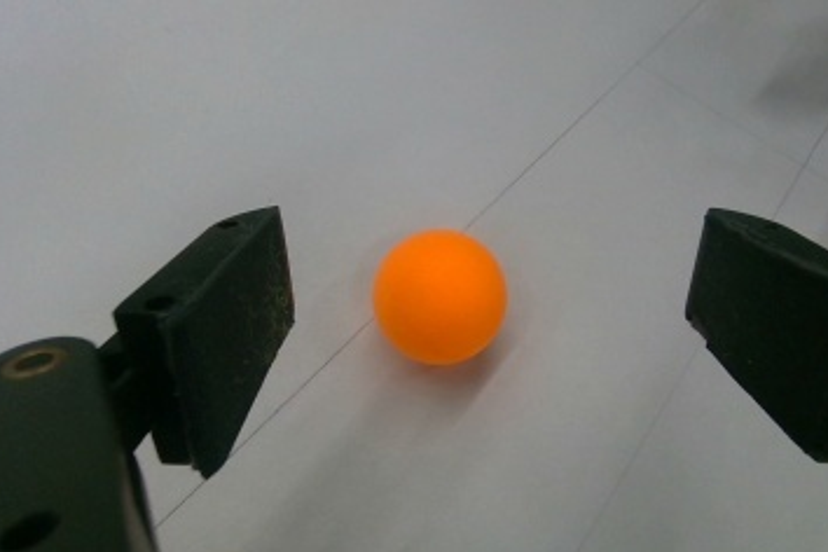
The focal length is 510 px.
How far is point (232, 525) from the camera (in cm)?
13.4
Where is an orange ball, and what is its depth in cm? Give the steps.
Location: (438, 295)
Edges: (439, 230), (439, 366)
Apparent size = 366 − 230 = 136 px
Physical size ≈ 3.9 cm
Depth = focal length × physical size ÷ apparent size = 510 × 3.9 ÷ 136 = 14.6 cm
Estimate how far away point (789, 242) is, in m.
0.082
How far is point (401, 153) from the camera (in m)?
0.206
